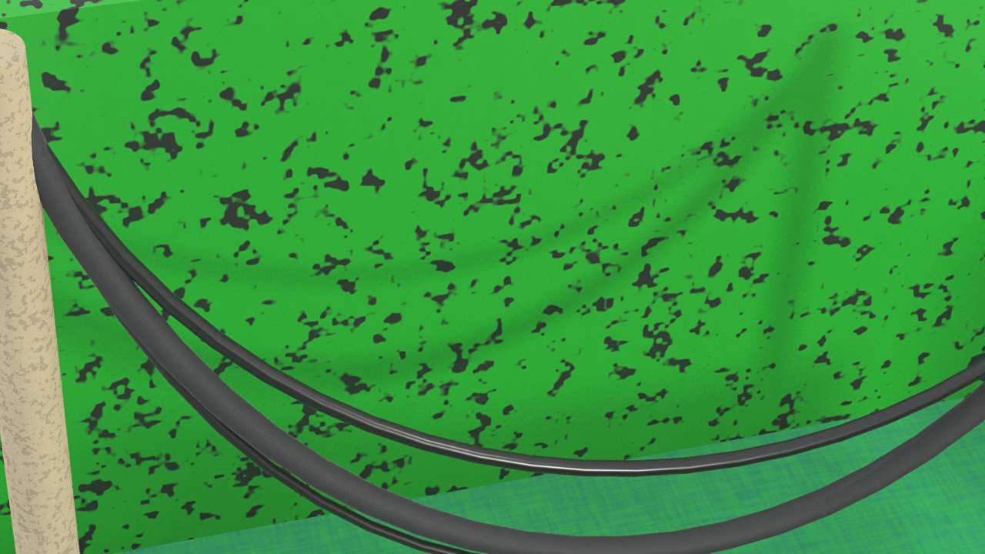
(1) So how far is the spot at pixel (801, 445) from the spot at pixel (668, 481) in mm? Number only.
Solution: 265
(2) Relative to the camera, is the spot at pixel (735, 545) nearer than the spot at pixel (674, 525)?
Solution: Yes.
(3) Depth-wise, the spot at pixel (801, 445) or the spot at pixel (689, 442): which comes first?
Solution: spot at pixel (801, 445)
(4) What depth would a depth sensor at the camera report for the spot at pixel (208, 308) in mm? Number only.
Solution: 1094
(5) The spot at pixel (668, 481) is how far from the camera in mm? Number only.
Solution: 1233
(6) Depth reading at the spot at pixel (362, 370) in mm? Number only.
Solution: 1147
